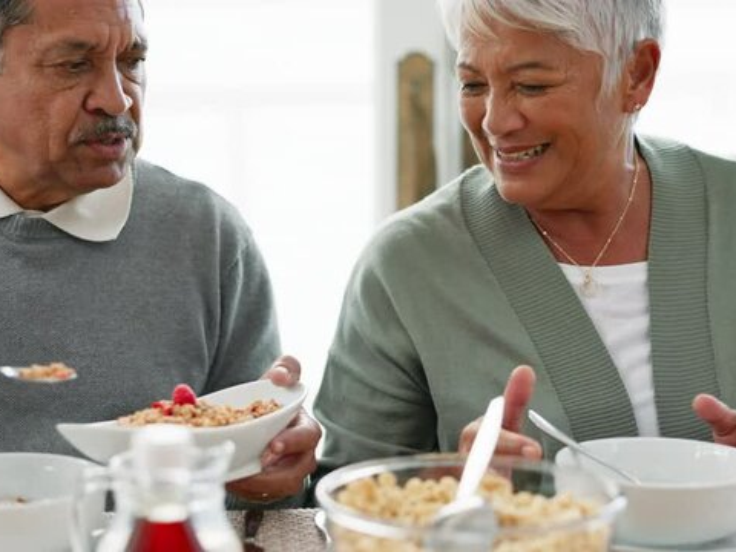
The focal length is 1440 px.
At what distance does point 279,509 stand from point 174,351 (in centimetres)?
36

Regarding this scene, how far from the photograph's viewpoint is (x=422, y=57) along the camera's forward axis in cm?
324

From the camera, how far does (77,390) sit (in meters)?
1.91

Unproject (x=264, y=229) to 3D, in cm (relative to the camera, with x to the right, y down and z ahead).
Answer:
(-25, -12, 353)

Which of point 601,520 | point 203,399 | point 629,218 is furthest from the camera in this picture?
point 629,218

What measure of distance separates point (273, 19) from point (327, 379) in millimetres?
1542

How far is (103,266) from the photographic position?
78.5 inches

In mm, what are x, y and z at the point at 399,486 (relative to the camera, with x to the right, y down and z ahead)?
(28, 187, 1277)

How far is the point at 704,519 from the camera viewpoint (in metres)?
1.38

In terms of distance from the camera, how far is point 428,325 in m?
1.95

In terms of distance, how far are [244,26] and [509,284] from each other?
1.61 meters

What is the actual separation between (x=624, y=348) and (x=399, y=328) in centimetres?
31

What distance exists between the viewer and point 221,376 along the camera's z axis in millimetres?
2066

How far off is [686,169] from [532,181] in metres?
0.30

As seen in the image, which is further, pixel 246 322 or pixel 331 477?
pixel 246 322

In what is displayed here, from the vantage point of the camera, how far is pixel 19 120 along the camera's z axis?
75.6 inches

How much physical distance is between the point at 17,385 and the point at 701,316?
92cm

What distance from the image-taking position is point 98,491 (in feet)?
3.96

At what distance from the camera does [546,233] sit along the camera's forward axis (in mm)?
2041

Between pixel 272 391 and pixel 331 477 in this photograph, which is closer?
pixel 331 477

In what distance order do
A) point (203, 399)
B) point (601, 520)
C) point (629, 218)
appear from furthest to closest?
point (629, 218)
point (203, 399)
point (601, 520)

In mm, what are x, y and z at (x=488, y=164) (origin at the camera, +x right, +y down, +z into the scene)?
(166, -154, 1989)

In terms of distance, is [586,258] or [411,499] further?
[586,258]
